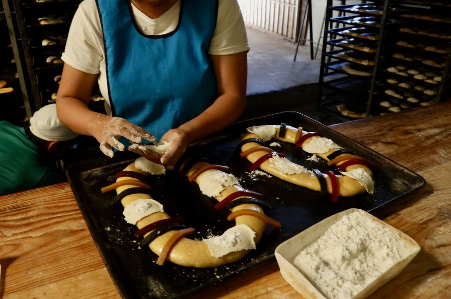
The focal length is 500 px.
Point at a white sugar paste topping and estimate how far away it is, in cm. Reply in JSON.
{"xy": [231, 241], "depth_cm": 85.8}
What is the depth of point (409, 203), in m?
1.016
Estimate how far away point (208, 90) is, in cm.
122.4
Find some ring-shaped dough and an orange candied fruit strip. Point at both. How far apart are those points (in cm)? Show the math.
Ring-shaped dough: pixel (189, 245), depth: about 86.2 cm
Orange candied fruit strip: pixel (254, 215), depth: about 91.9 cm
Gap in the image plane: about 12.5 cm
Depth gap = 91.9 - 86.2 = 5.7 cm
Straight-line distance = sqrt(gap in the image plane^2 + depth gap^2) = sqrt(12.5^2 + 5.7^2) = 13.7 cm
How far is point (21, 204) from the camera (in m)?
0.979
